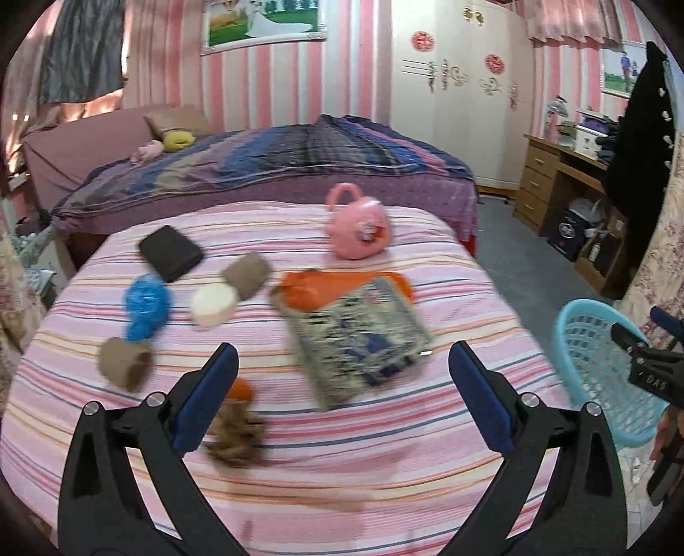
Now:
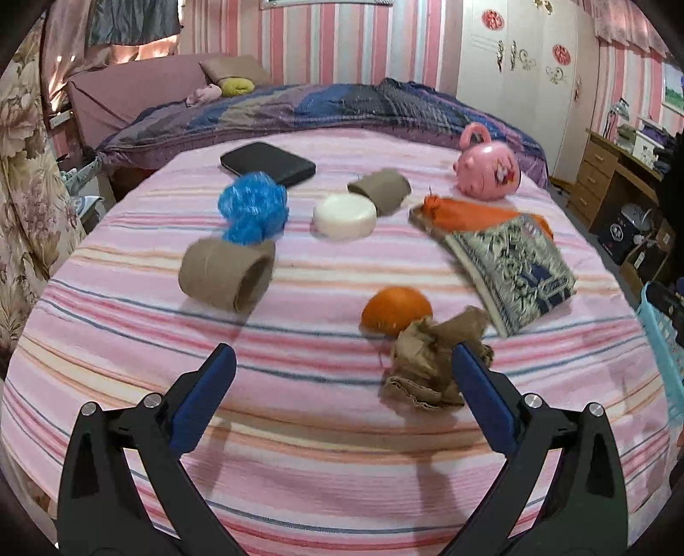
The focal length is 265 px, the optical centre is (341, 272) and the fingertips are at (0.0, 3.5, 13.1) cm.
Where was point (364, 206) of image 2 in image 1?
[226, 295]
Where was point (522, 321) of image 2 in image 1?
[341, 396]
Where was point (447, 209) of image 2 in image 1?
[298, 286]
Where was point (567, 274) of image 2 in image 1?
[419, 336]
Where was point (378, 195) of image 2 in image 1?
[240, 282]
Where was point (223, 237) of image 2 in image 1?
[125, 333]
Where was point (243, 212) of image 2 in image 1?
[134, 314]
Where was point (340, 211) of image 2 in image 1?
[204, 305]
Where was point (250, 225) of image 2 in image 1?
[140, 323]
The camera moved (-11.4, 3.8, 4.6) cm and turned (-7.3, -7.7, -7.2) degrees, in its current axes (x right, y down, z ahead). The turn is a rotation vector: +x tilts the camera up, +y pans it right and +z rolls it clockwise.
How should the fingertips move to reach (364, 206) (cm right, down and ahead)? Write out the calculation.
Match in image 1: (226, 295)
Lens distortion: too large to triangulate
Depth by eye ≈ 24.5 cm
Right of the camera = (x − centre x) × depth / focal length = (364 − 341) × 24.5 / 265 = 2.1 cm
Down from the camera = (y − centre y) × depth / focal length = (206 − 272) × 24.5 / 265 = -6.1 cm
From the fingertips = (right, down, depth) − fingertips = (2.1, -6.1, 24.5) − (0.0, 3.5, 13.1) = (2.1, -9.6, 11.4) cm
Would closing now pinch that exact spot? no
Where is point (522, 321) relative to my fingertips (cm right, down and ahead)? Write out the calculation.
Match in image 1: (341, 396)
Lens distortion: too large to triangulate
Depth by eye ≈ 15.7 cm
Right of the camera ≈ 13.1 cm
Down from the camera ≈ 3.6 cm
From the fingertips = (right, down, depth) − fingertips = (13.1, 3.6, 15.7) − (0.0, 3.5, 13.1) = (13.1, 0.1, 2.6) cm
Would closing now pinch that exact spot? no
